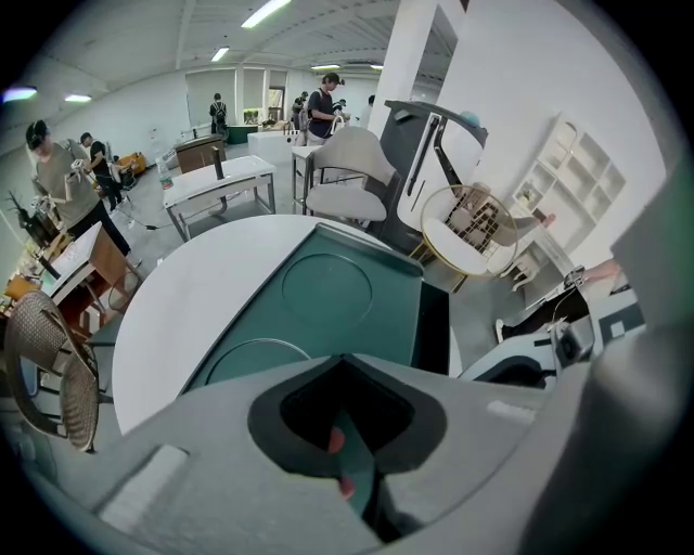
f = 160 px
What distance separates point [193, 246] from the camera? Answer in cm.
~22.8 centimetres.
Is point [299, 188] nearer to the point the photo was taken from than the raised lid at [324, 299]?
No.
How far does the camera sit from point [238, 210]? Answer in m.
~1.142 metres.
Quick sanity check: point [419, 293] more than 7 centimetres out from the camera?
Yes.
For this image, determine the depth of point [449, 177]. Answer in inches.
~33.1 inches.
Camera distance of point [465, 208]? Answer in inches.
~51.7 inches.
